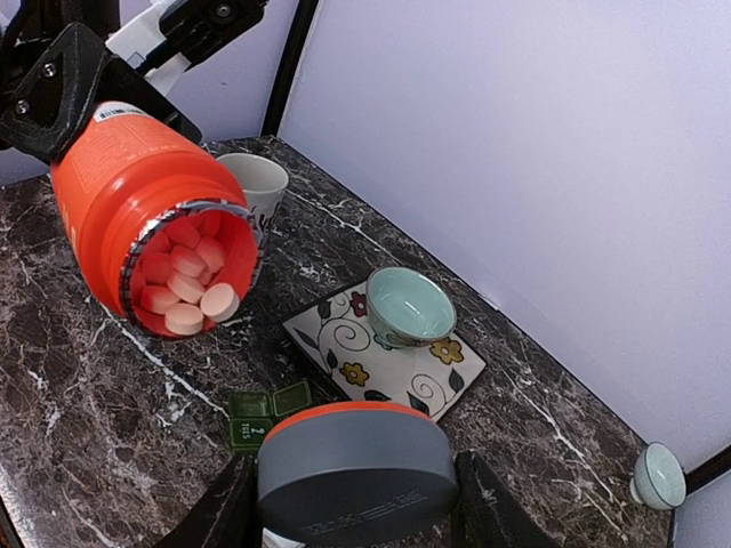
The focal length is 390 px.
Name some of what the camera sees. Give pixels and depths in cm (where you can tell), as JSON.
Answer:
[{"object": "white mug", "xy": [254, 183]}, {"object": "small dark green pill box", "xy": [260, 409], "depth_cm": 36.6}, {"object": "floral tile", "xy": [343, 343], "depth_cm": 46.2}, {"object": "big orange bottle", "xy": [137, 194], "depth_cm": 8.1}, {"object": "small bowl", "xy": [660, 475], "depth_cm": 41.5}, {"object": "pale green bowl", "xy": [409, 306], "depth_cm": 50.3}]

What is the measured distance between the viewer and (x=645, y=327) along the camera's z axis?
50.7 cm

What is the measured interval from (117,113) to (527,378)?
589mm

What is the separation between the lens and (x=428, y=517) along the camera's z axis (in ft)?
0.270

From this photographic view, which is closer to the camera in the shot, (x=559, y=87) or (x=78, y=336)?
(x=78, y=336)

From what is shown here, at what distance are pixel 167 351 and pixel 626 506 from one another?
64.5cm

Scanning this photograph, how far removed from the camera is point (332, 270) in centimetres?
57.1

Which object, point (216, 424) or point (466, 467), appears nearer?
point (466, 467)

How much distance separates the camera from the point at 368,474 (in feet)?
0.233

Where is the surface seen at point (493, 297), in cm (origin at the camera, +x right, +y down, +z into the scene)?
(25.1, 4.0, 67.6)

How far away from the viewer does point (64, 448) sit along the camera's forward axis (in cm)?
25.6

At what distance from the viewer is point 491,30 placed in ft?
1.729

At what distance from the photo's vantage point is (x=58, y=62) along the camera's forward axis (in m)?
0.120

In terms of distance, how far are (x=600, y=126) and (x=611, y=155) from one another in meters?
0.047

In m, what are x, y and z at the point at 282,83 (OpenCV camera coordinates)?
(-0.167, -0.443, 0.824)

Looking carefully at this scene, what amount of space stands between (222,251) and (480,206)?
2.000ft

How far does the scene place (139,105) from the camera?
0.167 metres
